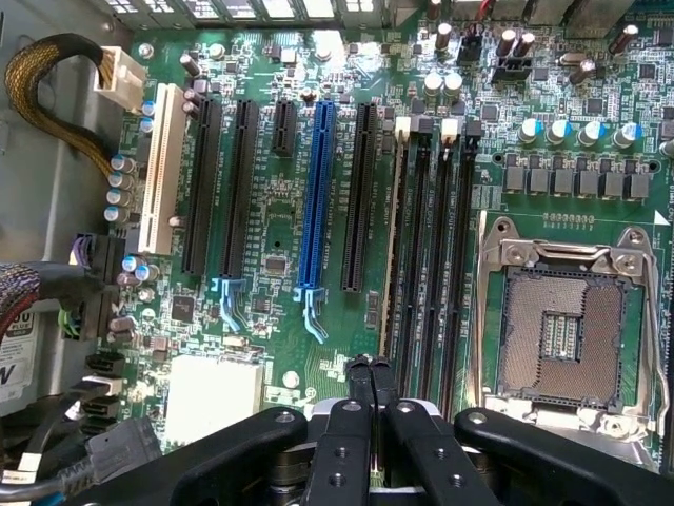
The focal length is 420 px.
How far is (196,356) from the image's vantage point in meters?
0.21

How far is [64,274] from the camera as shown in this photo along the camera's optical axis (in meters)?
0.16

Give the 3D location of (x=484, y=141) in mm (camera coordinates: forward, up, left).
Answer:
(194, 54, -70)

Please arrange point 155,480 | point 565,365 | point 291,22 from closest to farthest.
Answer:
point 155,480, point 565,365, point 291,22

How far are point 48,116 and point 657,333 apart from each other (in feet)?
0.90

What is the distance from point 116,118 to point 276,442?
205mm

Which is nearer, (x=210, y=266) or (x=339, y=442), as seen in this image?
(x=339, y=442)

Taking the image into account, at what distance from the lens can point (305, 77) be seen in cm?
21.1

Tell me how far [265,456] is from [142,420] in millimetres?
106

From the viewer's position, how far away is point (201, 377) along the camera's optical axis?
0.659ft

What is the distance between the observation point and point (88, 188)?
21.4cm

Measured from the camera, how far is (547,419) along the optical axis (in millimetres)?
179

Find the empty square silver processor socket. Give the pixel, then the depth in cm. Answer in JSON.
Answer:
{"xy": [558, 337], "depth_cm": 18.3}

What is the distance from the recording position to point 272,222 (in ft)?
0.69

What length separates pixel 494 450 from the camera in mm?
94

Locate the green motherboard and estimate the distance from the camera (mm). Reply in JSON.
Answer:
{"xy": [285, 211], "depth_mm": 208}

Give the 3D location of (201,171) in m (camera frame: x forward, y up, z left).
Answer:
(0.209, 0.044, 0.068)

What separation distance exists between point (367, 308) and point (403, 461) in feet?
0.35

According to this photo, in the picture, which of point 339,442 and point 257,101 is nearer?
point 339,442
